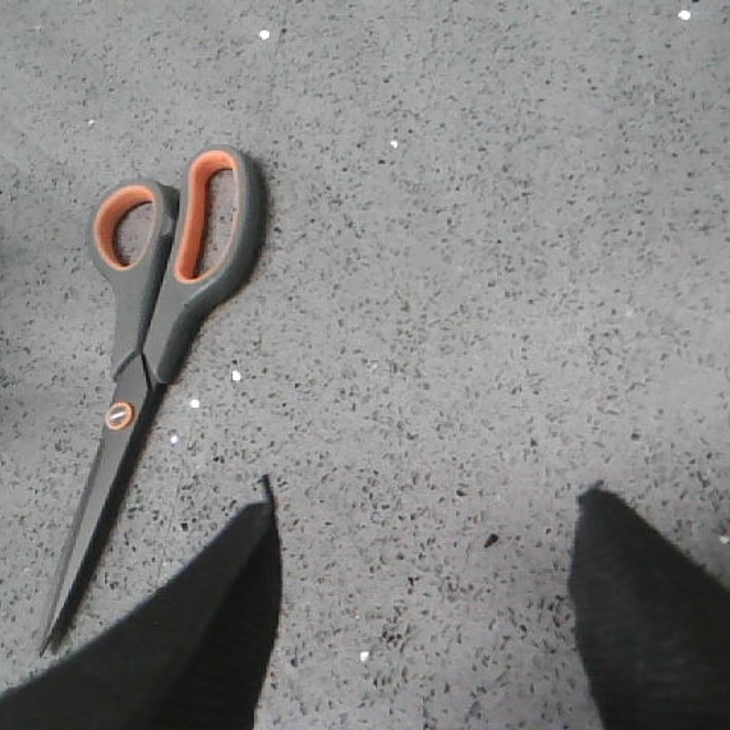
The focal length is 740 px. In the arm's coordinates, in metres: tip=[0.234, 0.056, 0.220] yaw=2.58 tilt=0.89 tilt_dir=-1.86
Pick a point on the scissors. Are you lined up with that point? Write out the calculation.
Scissors: at (155, 326)
Going straight down, the gripper lands at: (565, 632)
Offset right in the picture ≈ -0.138 m
Offset up in the picture ≈ 0.116 m
Picture right, in the arm's axes = (cos(yaw), sin(yaw)) = (cos(2.58), sin(2.58)) = (-0.846, 0.533)
Picture up, in the arm's axes = (-sin(yaw), cos(yaw)) = (-0.533, -0.846)
Move = offset right × picture right + offset up × picture up = -0.138 × (-0.846, 0.533) + 0.116 × (-0.533, -0.846) = (0.055, -0.172) m
Goal = tip + move = (0.234, 0.056) + (0.055, -0.172) = (0.289, -0.116) m
Length of the move = √(0.055² + (-0.172)²) = 0.181 m
Lined up (within 0.02 m)? 0.181 ≥ 0.02, so no
